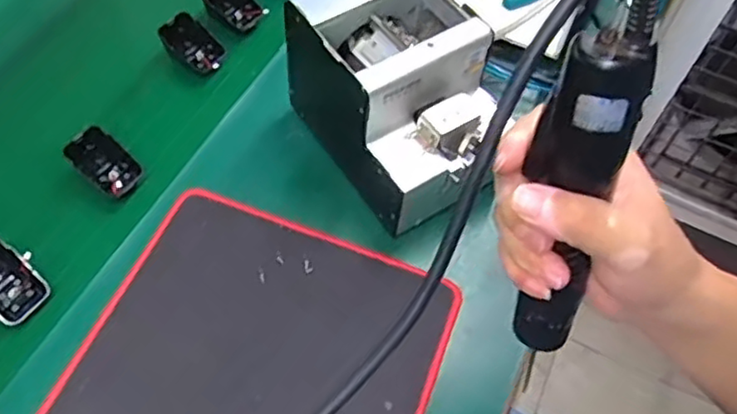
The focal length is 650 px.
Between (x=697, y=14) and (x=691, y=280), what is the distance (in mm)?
547

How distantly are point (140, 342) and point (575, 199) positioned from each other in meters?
0.36

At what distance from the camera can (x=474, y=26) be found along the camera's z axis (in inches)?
20.74

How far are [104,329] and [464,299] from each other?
11.54 inches

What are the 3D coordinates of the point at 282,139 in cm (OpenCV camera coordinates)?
(-8.6, -6.7, 64.5)

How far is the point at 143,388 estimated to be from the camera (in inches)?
20.36

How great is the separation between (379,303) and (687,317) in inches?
9.88

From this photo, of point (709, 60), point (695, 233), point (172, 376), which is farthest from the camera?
point (695, 233)

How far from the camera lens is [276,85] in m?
0.67

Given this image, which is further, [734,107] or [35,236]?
[35,236]

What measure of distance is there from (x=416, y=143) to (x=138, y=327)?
0.897ft

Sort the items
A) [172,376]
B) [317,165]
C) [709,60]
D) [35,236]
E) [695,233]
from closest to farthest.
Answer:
[172,376]
[317,165]
[709,60]
[695,233]
[35,236]

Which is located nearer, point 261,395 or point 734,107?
point 261,395

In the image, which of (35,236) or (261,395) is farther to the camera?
(35,236)

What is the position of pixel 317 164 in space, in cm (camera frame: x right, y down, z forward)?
(-4.9, -4.1, 62.3)

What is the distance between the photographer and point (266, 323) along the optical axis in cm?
54.8

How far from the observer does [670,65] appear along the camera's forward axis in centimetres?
85.6

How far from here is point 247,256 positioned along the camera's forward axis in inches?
21.93

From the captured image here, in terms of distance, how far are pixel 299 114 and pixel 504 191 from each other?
33.2cm

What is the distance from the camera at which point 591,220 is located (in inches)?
12.60

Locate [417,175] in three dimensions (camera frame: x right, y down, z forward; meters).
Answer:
(0.041, -0.027, 0.557)

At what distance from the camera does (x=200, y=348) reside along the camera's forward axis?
535 mm

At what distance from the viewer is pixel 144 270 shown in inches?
21.08
